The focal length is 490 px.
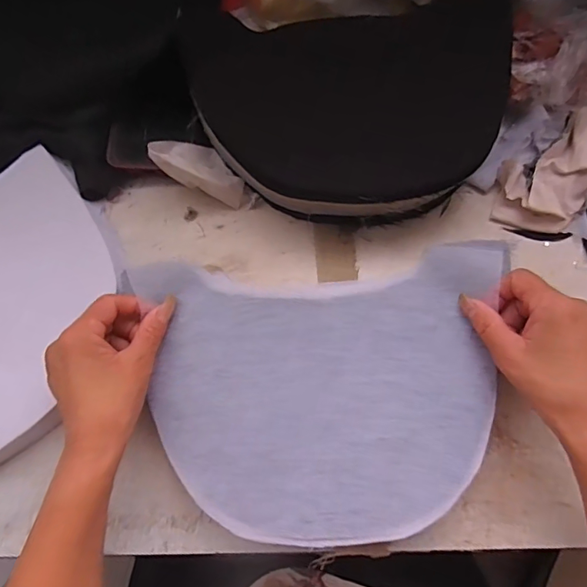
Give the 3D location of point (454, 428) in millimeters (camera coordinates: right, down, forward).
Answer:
(113, 95, 340)

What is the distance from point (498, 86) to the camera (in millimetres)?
413

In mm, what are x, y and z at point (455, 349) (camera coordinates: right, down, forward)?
(120, 42, 358)

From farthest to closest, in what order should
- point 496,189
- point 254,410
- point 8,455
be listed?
point 496,189
point 8,455
point 254,410

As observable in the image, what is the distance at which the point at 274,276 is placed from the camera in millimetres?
434

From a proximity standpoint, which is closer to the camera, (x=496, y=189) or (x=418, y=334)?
(x=418, y=334)

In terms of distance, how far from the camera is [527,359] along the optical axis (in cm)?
31.8

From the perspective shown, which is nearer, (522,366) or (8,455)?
(522,366)

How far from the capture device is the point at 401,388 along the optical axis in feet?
1.148

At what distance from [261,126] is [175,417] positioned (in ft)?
0.820

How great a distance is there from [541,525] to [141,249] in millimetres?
400

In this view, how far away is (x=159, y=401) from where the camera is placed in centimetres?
36.8

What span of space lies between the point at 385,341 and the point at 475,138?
18.9cm

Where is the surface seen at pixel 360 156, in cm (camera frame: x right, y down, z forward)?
(5.8, -11.8, 42.3)

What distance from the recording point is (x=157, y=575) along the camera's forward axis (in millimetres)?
452

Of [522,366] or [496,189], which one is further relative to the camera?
[496,189]

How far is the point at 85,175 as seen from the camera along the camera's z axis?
1.524 feet

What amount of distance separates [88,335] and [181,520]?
159mm

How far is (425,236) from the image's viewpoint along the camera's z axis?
43.8 centimetres

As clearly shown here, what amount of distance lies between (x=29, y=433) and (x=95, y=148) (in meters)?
0.257

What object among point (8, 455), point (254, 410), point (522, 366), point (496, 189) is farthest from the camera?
point (496, 189)

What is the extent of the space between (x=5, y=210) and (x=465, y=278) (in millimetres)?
398

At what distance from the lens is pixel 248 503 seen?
0.335 metres
